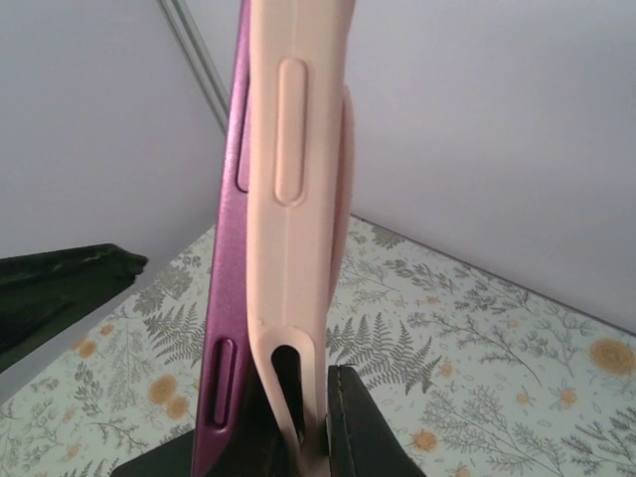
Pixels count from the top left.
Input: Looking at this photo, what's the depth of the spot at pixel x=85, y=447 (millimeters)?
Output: roughly 526 millimeters
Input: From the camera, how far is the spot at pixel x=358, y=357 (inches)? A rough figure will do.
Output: roughly 20 inches
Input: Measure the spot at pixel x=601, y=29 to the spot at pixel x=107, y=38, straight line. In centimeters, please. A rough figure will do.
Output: roughly 60 centimeters
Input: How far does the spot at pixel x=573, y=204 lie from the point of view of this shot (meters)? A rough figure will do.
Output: roughly 0.40 meters
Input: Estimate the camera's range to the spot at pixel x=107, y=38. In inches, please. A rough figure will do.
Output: roughly 24 inches
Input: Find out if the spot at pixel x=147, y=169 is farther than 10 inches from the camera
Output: yep
